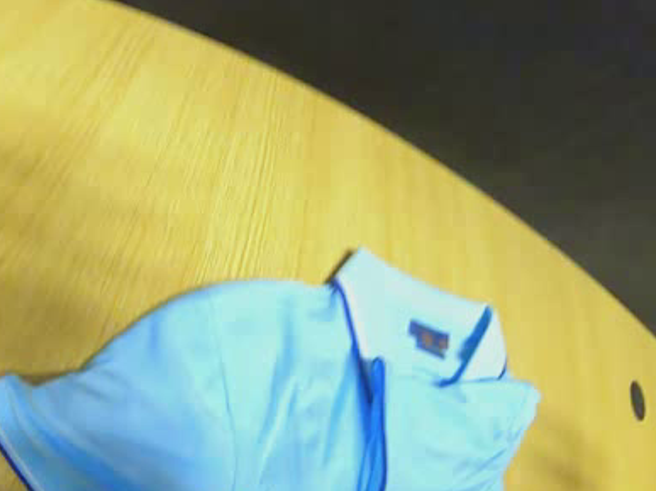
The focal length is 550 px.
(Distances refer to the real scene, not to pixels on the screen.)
1. Tell me the distance between the spot at (246,55) and the spot at (505,451).
41.1 centimeters.
2. Tell me the distance between the spot at (485,395) and the spot at (256,226).
21.1 centimeters.
3. Tell me the distance between the spot at (111,215) and the spot at (385,469).
23.0 centimeters.
4. Tell me how far into the scene the spot at (505,451) sits, measured from the camera.
36.2 centimeters.
5. What distance is the spot at (256,226) from the camera at?
35.3 centimeters.
6. What depth does the camera see the spot at (246,55) at?
45.0 centimeters.
